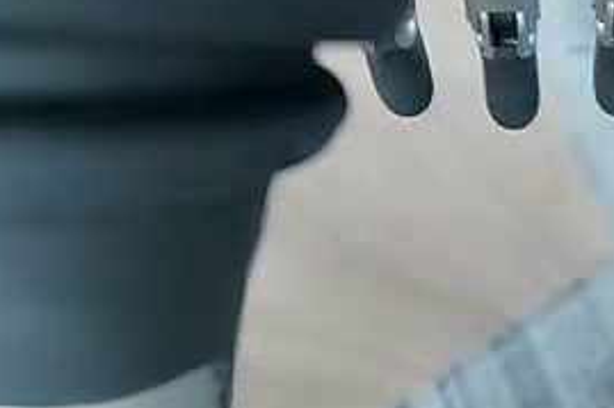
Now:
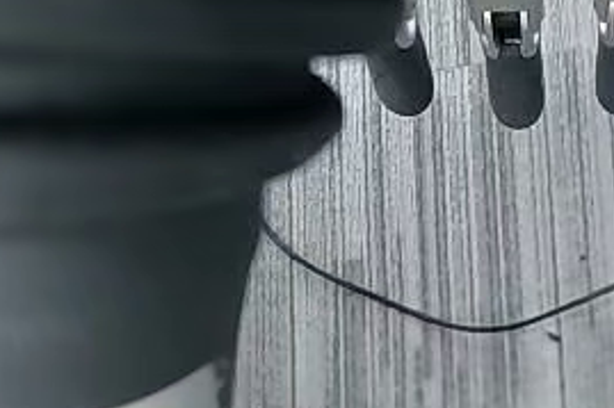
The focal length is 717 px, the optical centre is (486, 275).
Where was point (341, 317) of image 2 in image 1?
out of view
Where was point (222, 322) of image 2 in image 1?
on the gripper
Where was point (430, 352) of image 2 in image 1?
out of view
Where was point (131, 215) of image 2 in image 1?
on the gripper
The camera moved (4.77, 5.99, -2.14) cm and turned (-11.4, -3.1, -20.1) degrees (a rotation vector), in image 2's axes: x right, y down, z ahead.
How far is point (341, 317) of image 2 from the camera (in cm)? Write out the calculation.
Match in image 1: out of view, so can't triangulate
Depth ≈ 68.7 cm
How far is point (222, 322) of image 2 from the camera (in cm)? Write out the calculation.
Match in image 1: it moves with the camera, so can't triangulate
Depth ≈ 7.5 cm
